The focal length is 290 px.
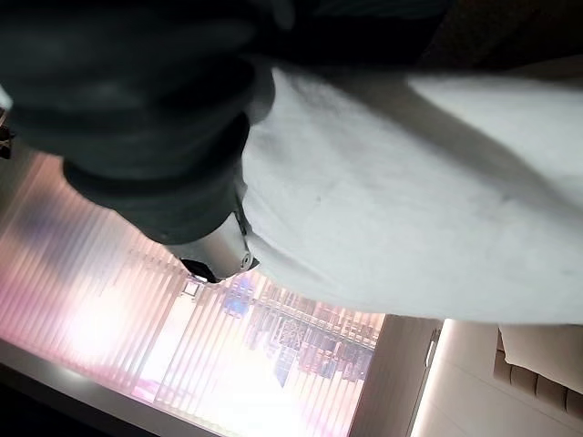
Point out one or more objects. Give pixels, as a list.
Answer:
- white duvet [409,200]

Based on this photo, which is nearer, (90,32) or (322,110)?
(90,32)

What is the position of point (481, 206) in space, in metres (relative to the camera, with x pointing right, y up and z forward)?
(0.067, 0.009, 0.095)

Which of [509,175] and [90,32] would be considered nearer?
[90,32]

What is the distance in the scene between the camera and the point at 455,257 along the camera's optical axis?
0.106m

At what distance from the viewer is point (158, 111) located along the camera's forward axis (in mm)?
70

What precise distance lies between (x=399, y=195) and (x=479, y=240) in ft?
0.107

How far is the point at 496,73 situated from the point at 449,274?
69 mm

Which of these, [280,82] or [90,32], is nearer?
[90,32]

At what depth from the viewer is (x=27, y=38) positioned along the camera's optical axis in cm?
5.5

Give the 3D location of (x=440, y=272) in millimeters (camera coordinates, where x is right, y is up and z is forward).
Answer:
(63, -16, 112)

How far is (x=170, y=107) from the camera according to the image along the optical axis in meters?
0.072

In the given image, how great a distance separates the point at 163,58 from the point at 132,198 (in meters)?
0.044

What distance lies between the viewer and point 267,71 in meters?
0.093

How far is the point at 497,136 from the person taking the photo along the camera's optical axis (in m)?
0.089

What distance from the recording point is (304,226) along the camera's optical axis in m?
0.117

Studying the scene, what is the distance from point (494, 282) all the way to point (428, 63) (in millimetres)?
95

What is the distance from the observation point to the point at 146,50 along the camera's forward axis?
2.39 inches
